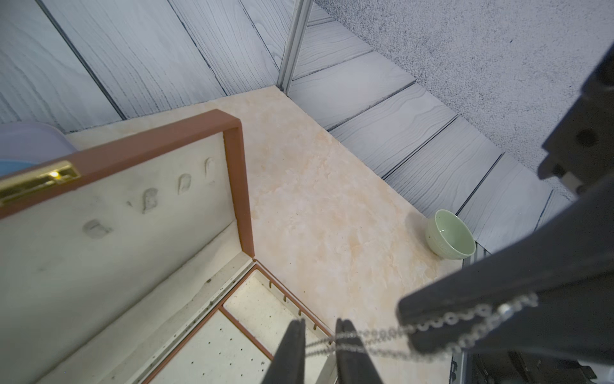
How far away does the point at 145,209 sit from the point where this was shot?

approx. 14.4 centimeters

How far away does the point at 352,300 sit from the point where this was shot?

approx. 36.4 centimeters

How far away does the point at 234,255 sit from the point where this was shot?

approx. 26.7 centimeters

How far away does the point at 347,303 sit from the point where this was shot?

approx. 35.7 centimeters

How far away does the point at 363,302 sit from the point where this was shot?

approx. 37.1 centimeters

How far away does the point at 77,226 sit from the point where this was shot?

approx. 11.4 centimeters

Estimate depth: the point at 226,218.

approx. 22.6 centimeters

